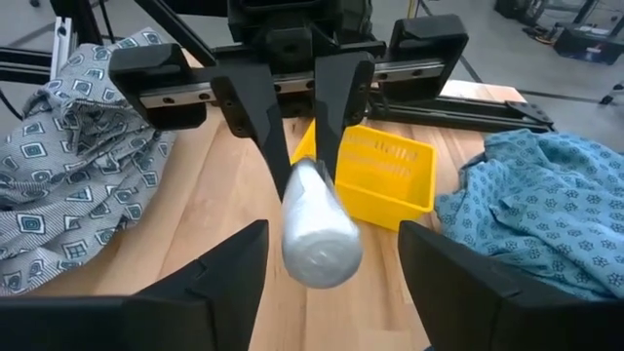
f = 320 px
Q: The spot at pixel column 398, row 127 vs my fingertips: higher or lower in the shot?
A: higher
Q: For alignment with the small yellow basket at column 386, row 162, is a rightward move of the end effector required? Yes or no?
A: yes
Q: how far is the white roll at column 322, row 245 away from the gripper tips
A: 1.7 cm
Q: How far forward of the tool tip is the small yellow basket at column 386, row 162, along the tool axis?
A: 29.8 cm
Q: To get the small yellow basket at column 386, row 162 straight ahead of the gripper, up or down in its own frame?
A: down
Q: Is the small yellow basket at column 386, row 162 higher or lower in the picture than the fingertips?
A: higher
